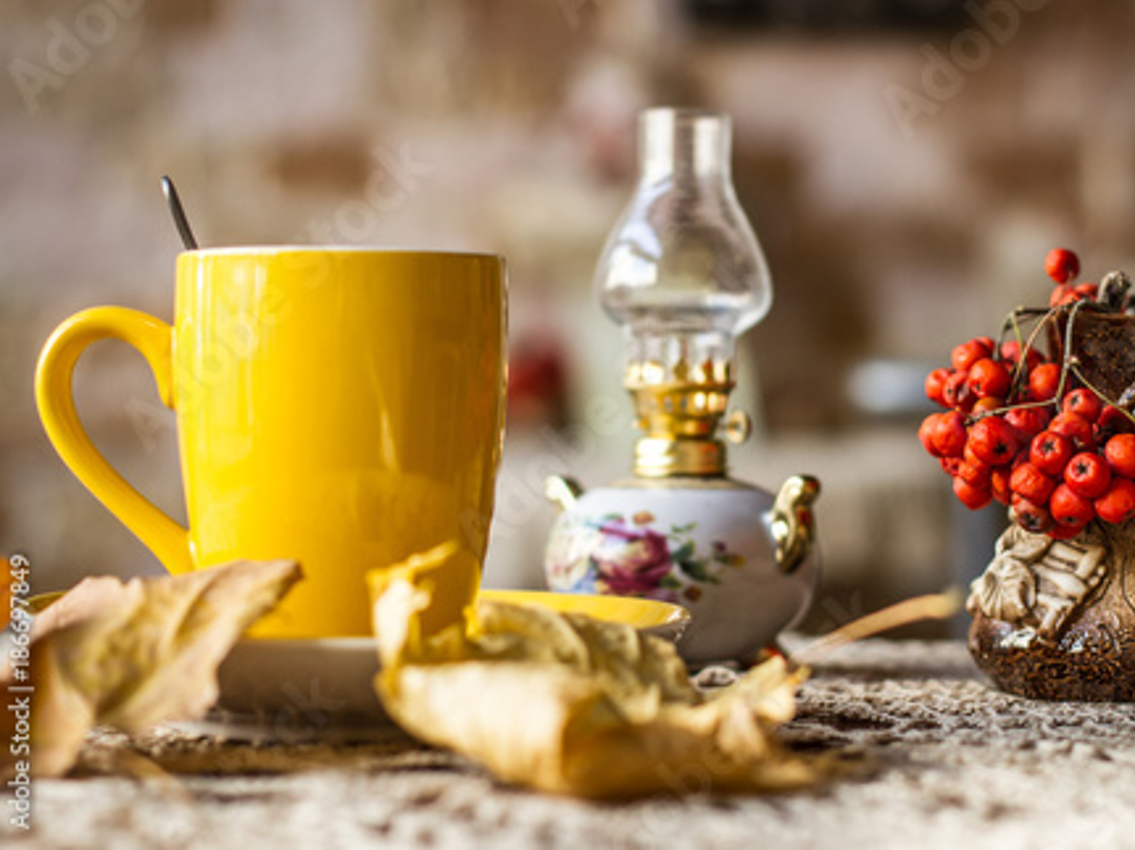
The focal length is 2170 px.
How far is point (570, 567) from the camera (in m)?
0.669
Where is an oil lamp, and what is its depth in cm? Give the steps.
Location: (688, 414)
Edge pixels: (672, 109), (699, 661)
Size in the image = √((699 - 672)² + (661 - 109)²) = 553 px
Physical size ≈ 17.6 cm
Depth = focal length · physical size / size in the image = 2170 · 17.6 / 553 = 69.1 cm
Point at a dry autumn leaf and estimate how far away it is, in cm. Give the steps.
Location: (572, 698)
Edge pixels: (377, 635), (825, 772)
Size in the image = √((825 - 377)² + (772 - 635)²) = 468 px
Physical size ≈ 9.7 cm
Depth = focal length · physical size / size in the image = 2170 · 9.7 / 468 = 45.0 cm
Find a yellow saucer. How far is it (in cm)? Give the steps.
Location: (354, 664)
Edge pixels: (190, 727), (686, 611)
Size in the image = √((686 - 190)² + (727 - 611)²) = 509 px
Physical size ≈ 11.4 cm
Depth = focal length · physical size / size in the image = 2170 · 11.4 / 509 = 48.6 cm
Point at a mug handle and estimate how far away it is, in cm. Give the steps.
Location: (77, 438)
Edge pixels: (80, 314), (169, 572)
Size in the image = √((169 - 80)² + (572 - 314)²) = 273 px
Physical size ≈ 6.9 cm
Depth = focal length · physical size / size in the image = 2170 · 6.9 / 273 = 54.8 cm
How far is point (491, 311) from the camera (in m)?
0.537
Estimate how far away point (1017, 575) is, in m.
0.568
